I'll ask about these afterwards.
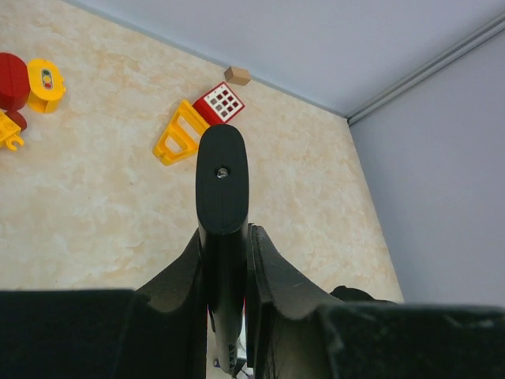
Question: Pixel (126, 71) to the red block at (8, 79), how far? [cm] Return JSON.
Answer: {"value_cm": 19.2}

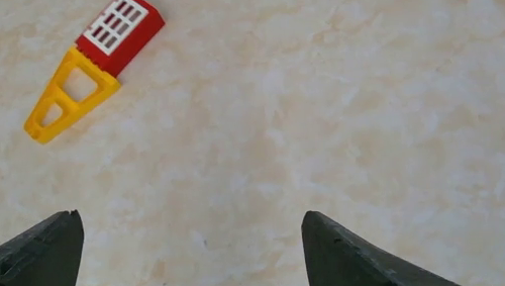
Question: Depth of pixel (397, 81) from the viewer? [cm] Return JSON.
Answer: {"value_cm": 47.4}

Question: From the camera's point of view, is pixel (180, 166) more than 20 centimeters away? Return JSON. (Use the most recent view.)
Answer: {"value": true}

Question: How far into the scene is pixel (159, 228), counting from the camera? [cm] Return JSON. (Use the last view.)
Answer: {"value_cm": 46.2}

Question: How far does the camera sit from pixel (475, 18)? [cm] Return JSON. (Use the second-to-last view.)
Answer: {"value_cm": 77.0}

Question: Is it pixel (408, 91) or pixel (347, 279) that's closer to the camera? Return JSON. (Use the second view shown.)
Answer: {"value": "pixel (347, 279)"}

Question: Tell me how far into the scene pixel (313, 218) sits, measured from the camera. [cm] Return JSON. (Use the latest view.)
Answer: {"value_cm": 13.8}

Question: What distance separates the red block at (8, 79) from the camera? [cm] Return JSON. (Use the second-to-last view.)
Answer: {"value_cm": 38.6}

